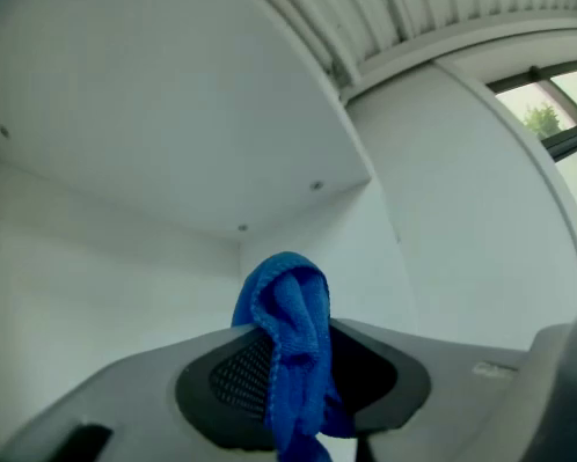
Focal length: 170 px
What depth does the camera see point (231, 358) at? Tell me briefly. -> Point (231, 358) sits about 2.5 inches away.
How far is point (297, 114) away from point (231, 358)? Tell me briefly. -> My estimate is 6.0 inches.
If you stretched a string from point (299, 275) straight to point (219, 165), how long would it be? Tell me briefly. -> ~4.7 inches
